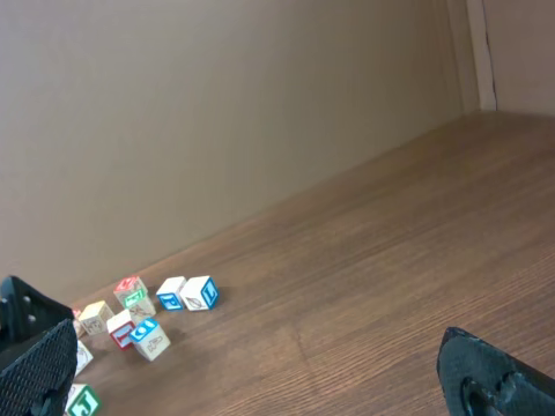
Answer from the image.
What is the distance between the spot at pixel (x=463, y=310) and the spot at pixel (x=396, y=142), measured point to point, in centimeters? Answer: Approximately 42 cm.
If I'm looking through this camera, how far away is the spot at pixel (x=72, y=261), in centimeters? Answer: Approximately 60 cm.
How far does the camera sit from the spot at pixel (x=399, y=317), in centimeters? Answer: Approximately 34 cm.
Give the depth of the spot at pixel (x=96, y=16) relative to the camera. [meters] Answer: Approximately 0.50 m.
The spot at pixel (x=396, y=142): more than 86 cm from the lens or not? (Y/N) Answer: N.
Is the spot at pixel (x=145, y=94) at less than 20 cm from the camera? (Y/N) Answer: N.
